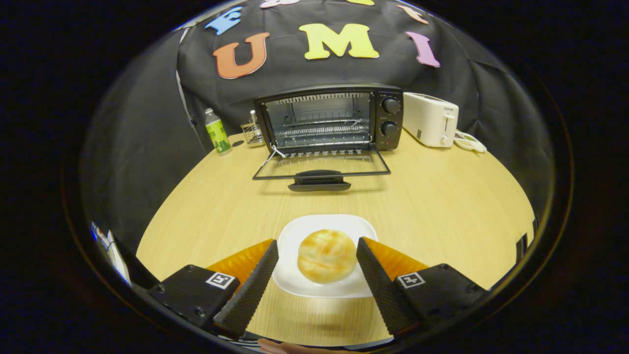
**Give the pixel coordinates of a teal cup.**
No teal cup in view.

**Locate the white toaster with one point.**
<431, 119>

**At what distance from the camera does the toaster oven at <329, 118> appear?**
About 50.2 centimetres.

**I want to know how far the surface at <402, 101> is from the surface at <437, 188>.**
About 22.2 centimetres.

